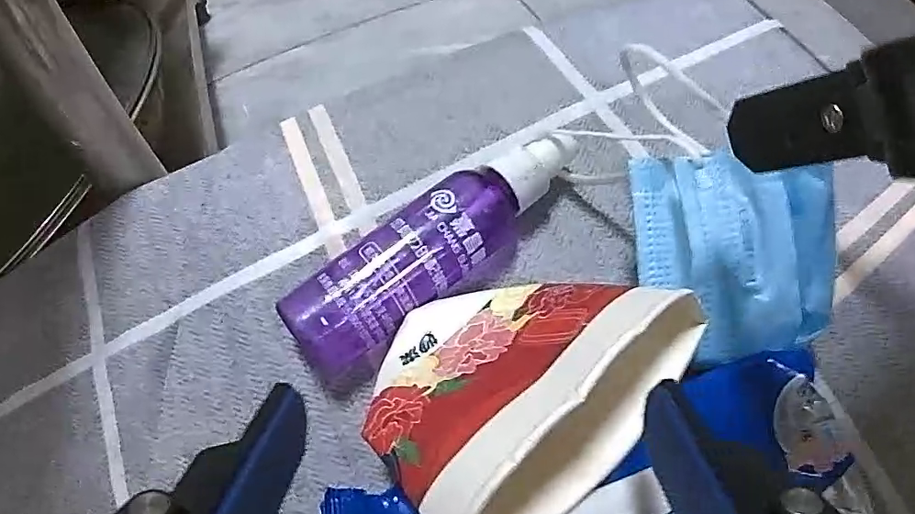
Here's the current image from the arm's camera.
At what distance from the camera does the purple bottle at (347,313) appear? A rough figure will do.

Roughly 17 centimeters from the viewpoint.

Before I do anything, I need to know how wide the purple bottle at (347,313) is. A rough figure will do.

3 centimeters, roughly.

